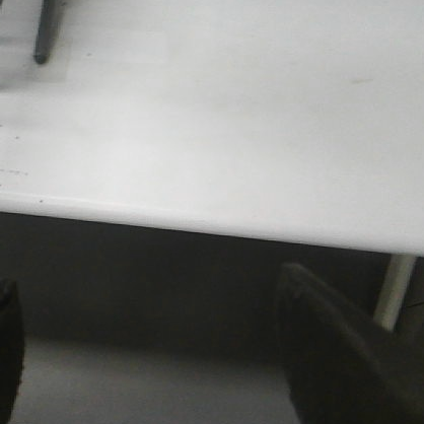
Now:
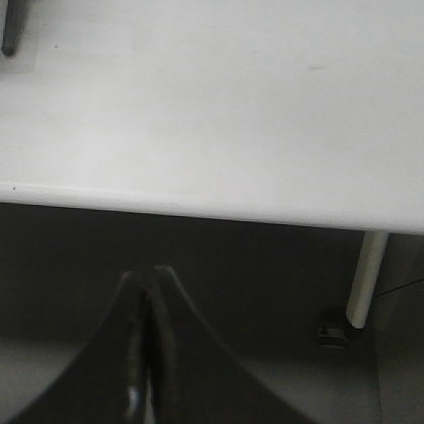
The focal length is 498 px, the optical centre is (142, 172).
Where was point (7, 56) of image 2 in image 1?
[39, 64]
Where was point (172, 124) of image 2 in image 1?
[206, 139]
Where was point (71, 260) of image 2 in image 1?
[93, 261]
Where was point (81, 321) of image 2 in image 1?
[101, 322]
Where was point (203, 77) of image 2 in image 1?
[239, 90]
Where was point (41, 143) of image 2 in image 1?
[70, 155]
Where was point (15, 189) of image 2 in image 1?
[44, 201]
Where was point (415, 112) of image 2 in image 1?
out of view
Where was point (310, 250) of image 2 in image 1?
[338, 261]
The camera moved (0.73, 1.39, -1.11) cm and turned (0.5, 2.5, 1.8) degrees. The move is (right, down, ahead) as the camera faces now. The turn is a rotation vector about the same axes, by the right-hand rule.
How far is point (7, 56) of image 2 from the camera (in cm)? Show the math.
Match in image 1: (39, 64)
Lens distortion: small
Without the rotation = (39, 64) rotated by (-0.5, -2.5, -1.8) degrees = (13, 71)
Shift in y = 71 − 56 = 15 px
Pixels from centre = 71 − 172 = -101 px
Depth = (focal length × move down − pixels from centre × move ahead) ÷ shift = (498 × 1.39 − (-101) × (-1.11)) ÷ 15 = (692.22 − 112.11) ÷ 15 = 580.11 ÷ 15 = 38.7 cm
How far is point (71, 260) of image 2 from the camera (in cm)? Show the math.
Match in image 1: (93, 261)
Lens distortion: small
Without the rotation = (93, 261) rotated by (-0.5, -2.5, -1.8) degrees = (74, 268)
Shift in y = 268 − 260 = 8 px, too small to triangulate
Depth by eye ≈ 104.0 cm
